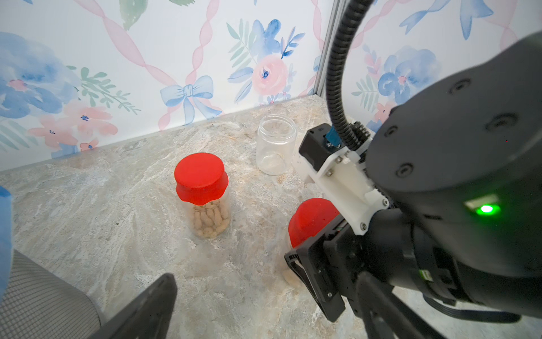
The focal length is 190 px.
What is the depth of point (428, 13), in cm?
44.4
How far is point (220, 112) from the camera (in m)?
0.608
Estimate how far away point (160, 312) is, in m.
0.079
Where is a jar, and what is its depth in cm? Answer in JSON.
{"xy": [202, 180], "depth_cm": 23.9}
